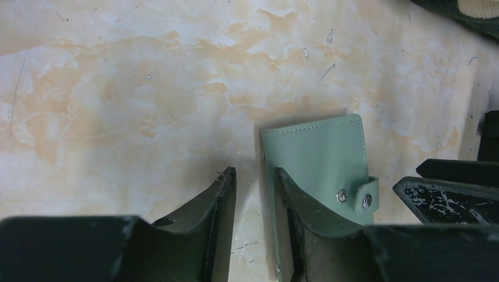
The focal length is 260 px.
Question: How should I move, left or right, to get my gripper in line with the sage-green card holder at pixel [316, 149]?
Answer: right

Question: What's the along-axis gap between the gripper tips and the sage-green card holder at pixel [316, 149]? [millimetres] A rough figure will do.
Answer: 19 mm

